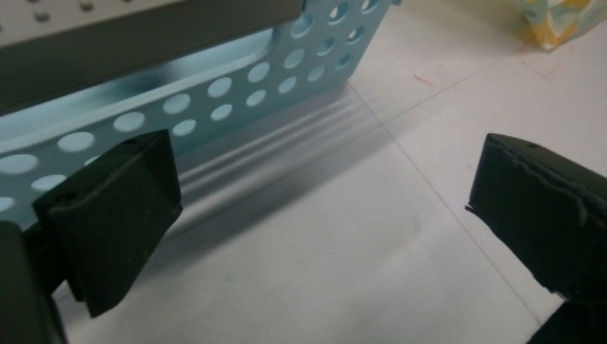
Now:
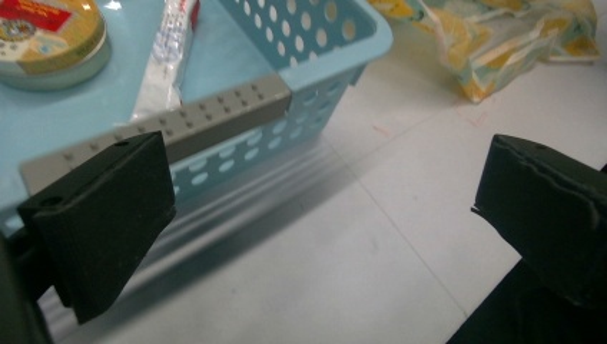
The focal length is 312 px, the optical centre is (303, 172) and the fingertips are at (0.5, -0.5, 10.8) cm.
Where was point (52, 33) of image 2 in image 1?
out of view
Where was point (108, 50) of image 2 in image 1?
out of view
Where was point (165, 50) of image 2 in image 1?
out of view
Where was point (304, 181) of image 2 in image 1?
[325, 140]
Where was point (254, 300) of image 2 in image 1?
[256, 291]
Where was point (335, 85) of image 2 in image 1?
[373, 1]
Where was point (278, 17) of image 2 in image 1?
out of view
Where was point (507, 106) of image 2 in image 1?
[589, 56]
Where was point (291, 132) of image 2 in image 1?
[310, 72]
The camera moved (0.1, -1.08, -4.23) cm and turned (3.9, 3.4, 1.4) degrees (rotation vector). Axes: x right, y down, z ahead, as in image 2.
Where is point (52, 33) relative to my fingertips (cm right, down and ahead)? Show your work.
In image 1: out of view, so can't triangulate
Estimated depth ≈ 17.3 cm
Right of the camera ≈ -14.1 cm
Down from the camera ≈ -7.8 cm
Offset = (right, down, depth) - fingertips = (-14.1, -7.8, 17.3) - (0.5, -0.5, 10.8) = (-14.6, -7.3, 6.5) cm
Is that point where the fingertips would close? no
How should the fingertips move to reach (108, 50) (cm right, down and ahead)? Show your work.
In image 1: out of view, so can't triangulate
Estimated depth ≈ 19.4 cm
Right of the camera ≈ -12.3 cm
Down from the camera ≈ -7.6 cm
Offset = (right, down, depth) - fingertips = (-12.3, -7.6, 19.4) - (0.5, -0.5, 10.8) = (-12.8, -7.1, 8.6) cm
Is that point where the fingertips would close? no
